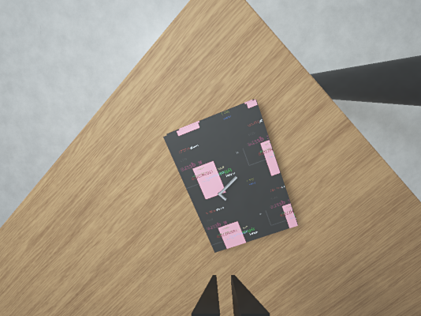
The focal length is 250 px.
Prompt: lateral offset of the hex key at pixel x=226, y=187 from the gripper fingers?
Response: Right: 1.5 centimetres

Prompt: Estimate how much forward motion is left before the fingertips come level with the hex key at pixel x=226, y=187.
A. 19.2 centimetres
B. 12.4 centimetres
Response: A.

